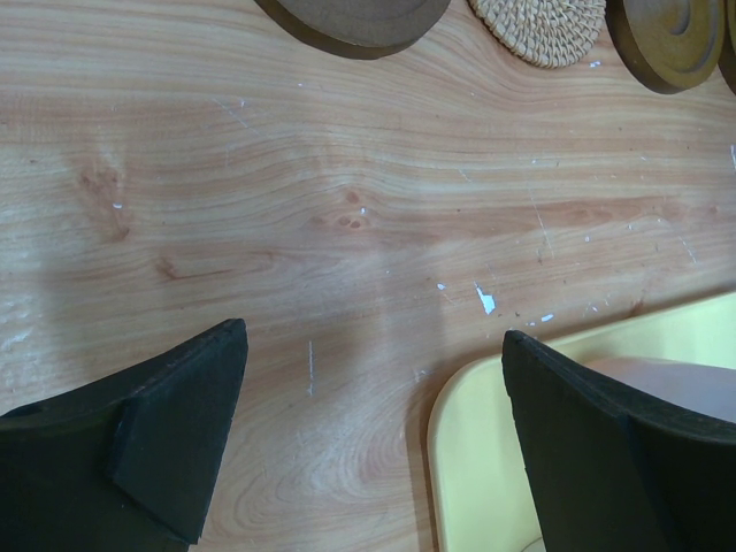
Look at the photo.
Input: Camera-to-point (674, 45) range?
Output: roughly 27.8 cm
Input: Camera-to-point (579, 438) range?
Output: roughly 9.2 cm
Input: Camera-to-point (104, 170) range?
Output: roughly 15.0 cm
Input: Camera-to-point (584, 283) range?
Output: roughly 25.2 cm
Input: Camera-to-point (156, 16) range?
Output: roughly 15.8 cm
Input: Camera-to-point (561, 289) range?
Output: roughly 24.4 cm
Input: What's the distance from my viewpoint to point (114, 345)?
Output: roughly 15.1 cm
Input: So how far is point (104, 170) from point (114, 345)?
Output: roughly 5.9 cm
